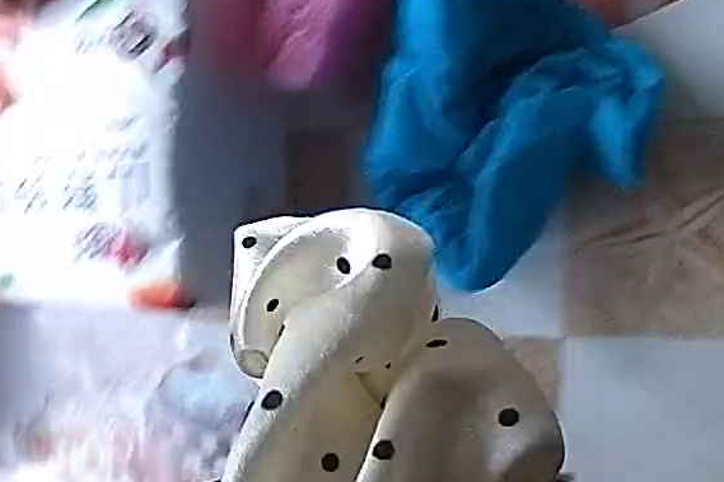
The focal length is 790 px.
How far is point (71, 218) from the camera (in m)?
0.198
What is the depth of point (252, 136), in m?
0.223
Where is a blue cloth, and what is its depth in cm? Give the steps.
Position in the image: (504, 84)
Edge pixels: (379, 100), (644, 153)
Size in the image = √((644 − 379)² + (153 − 100)²) = 270 px
Physical size ≈ 6.5 cm
Distance from the camera = focal length × physical size / size in the image = 790 × 6.5 / 270 = 19.0 cm
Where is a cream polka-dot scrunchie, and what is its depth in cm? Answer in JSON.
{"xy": [391, 452], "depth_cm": 8.6}
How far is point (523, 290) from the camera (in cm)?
22.4
